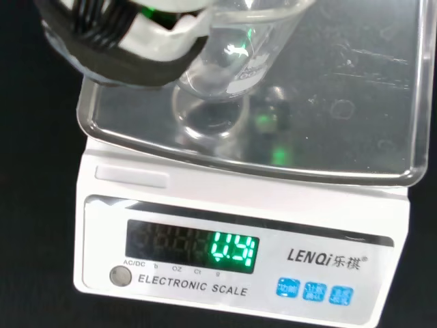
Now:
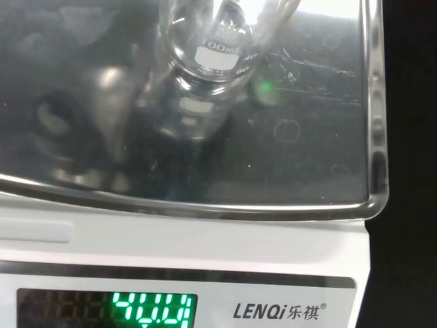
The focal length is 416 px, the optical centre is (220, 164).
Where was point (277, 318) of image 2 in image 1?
[324, 264]
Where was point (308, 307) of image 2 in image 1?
[350, 258]
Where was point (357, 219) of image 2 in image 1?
[396, 186]
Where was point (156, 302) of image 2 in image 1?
[227, 241]
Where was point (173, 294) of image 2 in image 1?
[241, 236]
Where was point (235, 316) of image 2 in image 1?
[289, 258]
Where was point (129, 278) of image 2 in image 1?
[207, 219]
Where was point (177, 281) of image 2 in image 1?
[244, 226]
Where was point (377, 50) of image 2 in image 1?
[430, 41]
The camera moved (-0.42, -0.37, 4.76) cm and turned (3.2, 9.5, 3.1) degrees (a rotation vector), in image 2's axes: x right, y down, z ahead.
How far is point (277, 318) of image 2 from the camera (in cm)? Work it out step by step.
In image 1: (324, 264)
Lens distortion: small
Without the rotation = (324, 264) rotated by (-3.2, -9.5, -3.1) degrees = (260, 282)
Disparity in y = 282 - 318 = -36 px
Pixels from centre = 282 - 164 = 118 px
Depth = (focal length * move down - pixels from centre * move ahead) / disparity = (416 * (-0.37) - 118 * 4.76) / (-36) = (-153.92 - 561.68) / (-36) = -715.6 / (-36) = 19.9 cm
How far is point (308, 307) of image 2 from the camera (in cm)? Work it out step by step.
In image 1: (350, 258)
Lens distortion: small
Without the rotation = (350, 258) rotated by (-3.2, -9.5, -3.1) degrees = (284, 274)
Disparity in y = 274 - 307 = -33 px
Pixels from centre = 274 - 164 = 110 px
Depth = (focal length * move down - pixels from centre * move ahead) / disparity = (416 * (-0.37) - 110 * 4.76) / (-33) = (-153.92 - 523.6) / (-33) = -677.52 / (-33) = 20.5 cm
